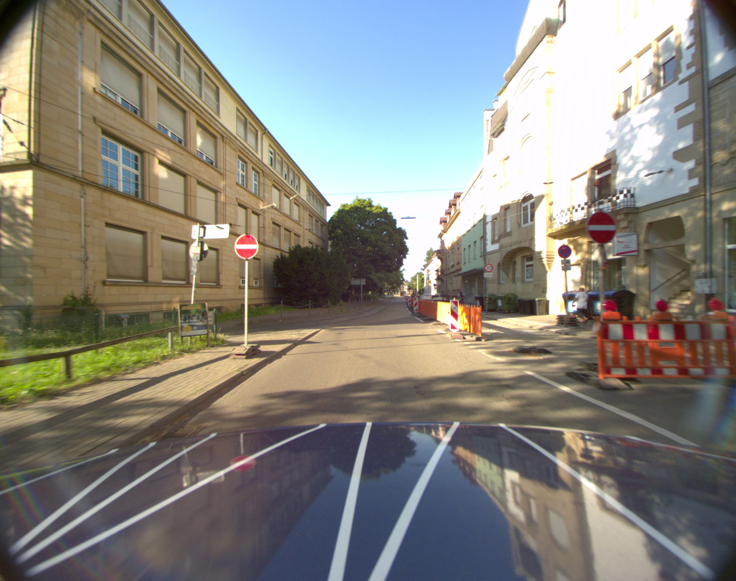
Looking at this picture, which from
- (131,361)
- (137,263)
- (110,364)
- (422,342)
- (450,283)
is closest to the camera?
(110,364)

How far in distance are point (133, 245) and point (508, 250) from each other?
887 inches

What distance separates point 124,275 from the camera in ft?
39.7

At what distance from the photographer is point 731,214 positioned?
849 centimetres

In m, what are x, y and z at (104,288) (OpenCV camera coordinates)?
(-11.27, -0.20, 11.02)

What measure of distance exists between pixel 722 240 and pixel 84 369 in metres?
18.1

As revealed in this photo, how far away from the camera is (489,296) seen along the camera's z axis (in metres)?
22.9

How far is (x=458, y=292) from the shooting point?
1382 inches

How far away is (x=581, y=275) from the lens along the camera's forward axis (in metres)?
14.2

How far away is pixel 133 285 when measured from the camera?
12.1 metres

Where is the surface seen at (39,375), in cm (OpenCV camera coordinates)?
(-602, 150, 472)

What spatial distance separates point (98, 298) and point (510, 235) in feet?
77.7

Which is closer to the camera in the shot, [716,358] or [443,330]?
[716,358]

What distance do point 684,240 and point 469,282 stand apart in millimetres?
19714

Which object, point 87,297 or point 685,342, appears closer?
point 685,342

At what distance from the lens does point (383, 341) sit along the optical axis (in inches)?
389

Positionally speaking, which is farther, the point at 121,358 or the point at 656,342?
the point at 121,358

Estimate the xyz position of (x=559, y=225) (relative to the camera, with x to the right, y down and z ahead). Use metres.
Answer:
(11.13, -3.94, 15.12)

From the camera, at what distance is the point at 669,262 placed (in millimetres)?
11036

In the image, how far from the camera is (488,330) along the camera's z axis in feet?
42.4

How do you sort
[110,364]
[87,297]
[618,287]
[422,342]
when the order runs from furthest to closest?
[618,287], [87,297], [422,342], [110,364]

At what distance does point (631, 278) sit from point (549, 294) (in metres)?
4.70

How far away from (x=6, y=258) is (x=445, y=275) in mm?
43393
